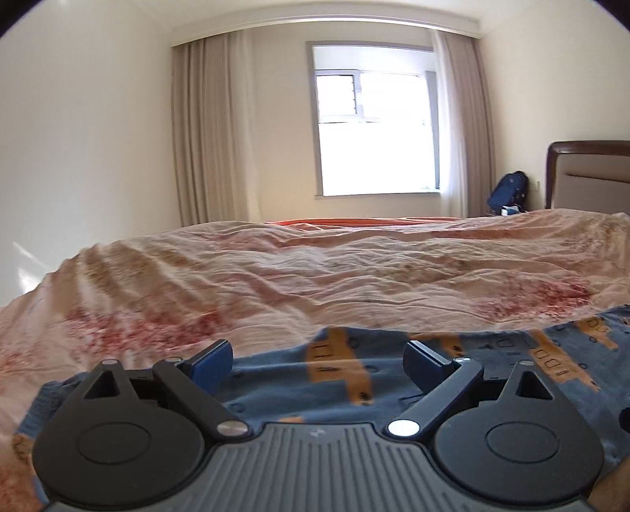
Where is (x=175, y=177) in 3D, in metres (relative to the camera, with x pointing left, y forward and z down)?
(1.367, 2.449, -0.917)

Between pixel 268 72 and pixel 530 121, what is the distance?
2.47 meters

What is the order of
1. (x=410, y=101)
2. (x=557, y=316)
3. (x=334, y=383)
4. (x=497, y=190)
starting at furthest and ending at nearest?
(x=410, y=101), (x=497, y=190), (x=557, y=316), (x=334, y=383)

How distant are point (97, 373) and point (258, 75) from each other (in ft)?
10.01

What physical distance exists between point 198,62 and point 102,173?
162.4 cm

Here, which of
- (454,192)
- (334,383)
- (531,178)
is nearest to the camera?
(334,383)

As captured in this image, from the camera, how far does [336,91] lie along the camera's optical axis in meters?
3.02

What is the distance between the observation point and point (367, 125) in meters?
3.14

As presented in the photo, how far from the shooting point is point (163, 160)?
7.229 ft

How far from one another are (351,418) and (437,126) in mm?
3600

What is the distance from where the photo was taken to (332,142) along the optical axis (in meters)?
3.15

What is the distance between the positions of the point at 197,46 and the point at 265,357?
3.18 meters

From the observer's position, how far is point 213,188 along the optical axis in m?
2.51

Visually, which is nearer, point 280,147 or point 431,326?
point 431,326

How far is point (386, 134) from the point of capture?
10.423 feet

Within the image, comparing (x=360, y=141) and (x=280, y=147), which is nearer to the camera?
(x=280, y=147)

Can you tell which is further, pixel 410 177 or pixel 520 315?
pixel 410 177

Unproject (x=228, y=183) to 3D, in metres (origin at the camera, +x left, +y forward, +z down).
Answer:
(0.823, 2.494, -0.822)

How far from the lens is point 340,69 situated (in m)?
2.87

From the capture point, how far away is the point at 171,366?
8.8 cm

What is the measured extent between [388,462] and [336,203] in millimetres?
2794

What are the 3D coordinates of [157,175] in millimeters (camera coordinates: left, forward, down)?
(1368, 2111, -832)

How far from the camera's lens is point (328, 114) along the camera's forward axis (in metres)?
3.08
